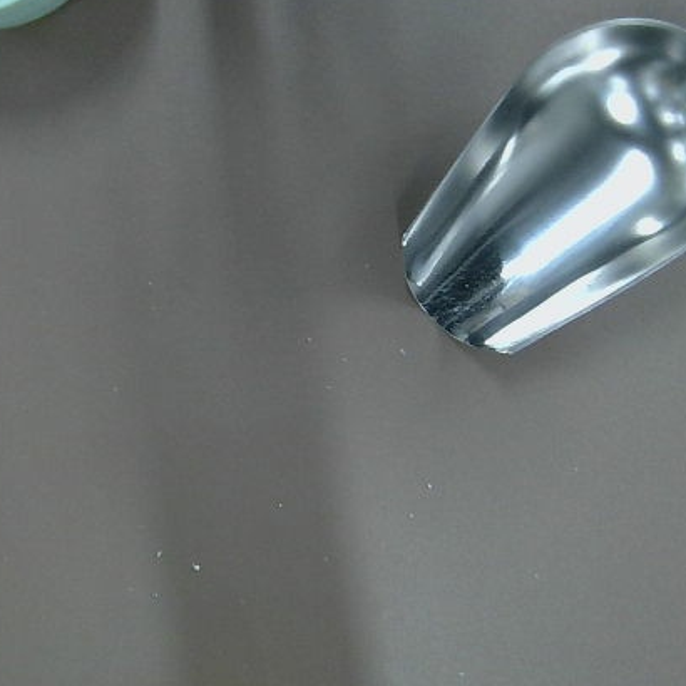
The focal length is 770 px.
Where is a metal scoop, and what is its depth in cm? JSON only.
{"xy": [613, 158], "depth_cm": 32.1}
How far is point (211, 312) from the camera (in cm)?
37.3
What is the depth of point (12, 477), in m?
0.39
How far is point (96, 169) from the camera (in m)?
0.38
